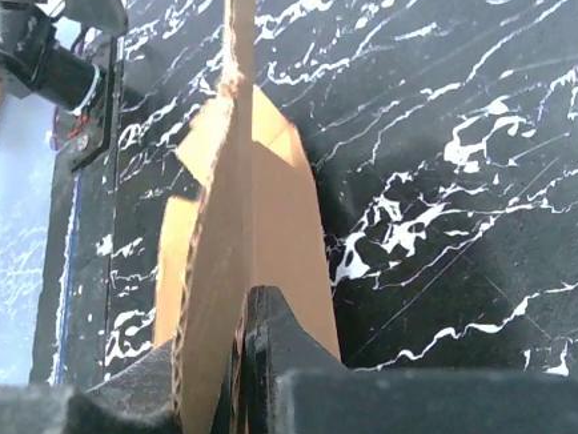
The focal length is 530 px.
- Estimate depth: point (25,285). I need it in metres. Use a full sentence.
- Measured from the camera, point (25,285) is 0.567 metres away.
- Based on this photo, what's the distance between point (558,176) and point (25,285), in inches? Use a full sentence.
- Between point (558,176) and point (25,285), the distance is 21.1 inches.
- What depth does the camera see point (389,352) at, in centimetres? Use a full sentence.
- From the viewpoint of this photo, point (389,352) is 26.4 centimetres away.
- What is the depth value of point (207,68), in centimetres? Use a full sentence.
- The distance between the lens and point (207,68) is 47.5 centimetres.
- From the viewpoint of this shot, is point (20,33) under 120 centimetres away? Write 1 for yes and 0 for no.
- 1
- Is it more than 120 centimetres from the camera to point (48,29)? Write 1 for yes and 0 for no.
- 0
